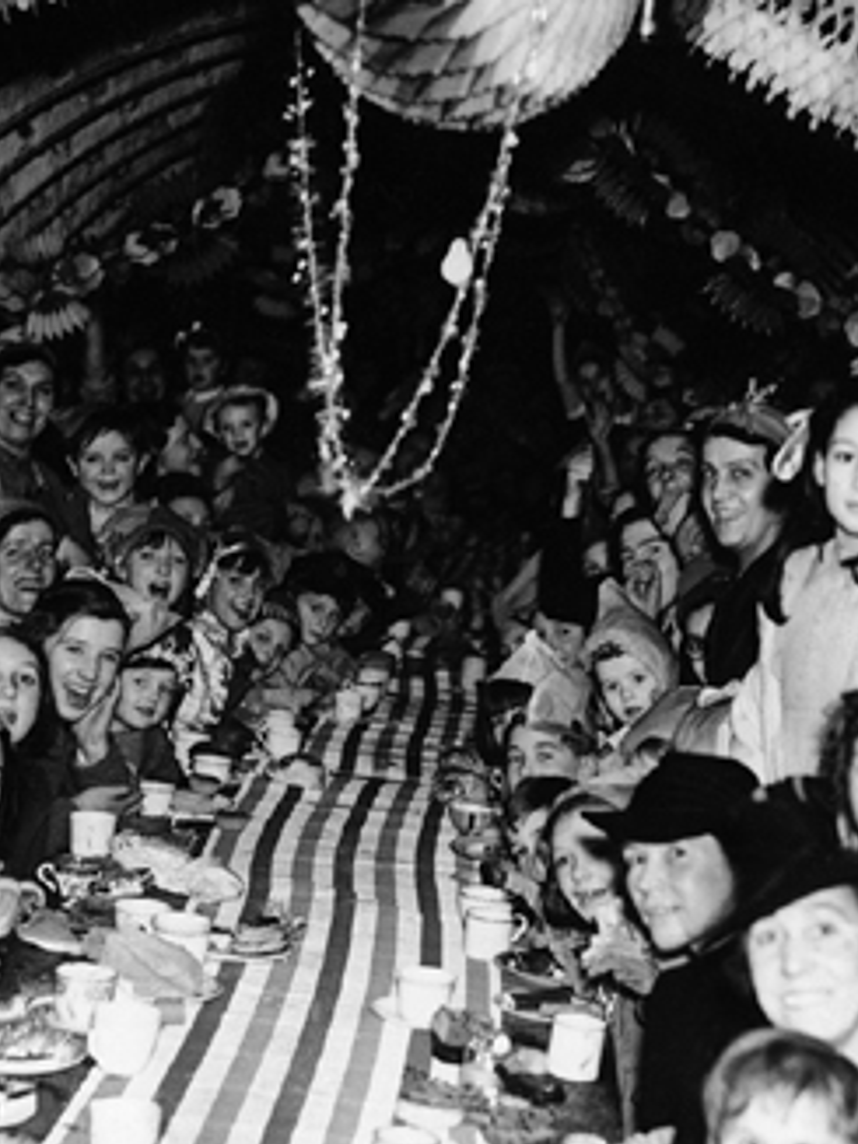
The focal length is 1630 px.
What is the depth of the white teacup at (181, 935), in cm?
512.9
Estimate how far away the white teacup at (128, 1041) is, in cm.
425.4
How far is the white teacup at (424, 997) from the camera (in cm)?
484.0
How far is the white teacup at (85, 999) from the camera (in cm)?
443.2
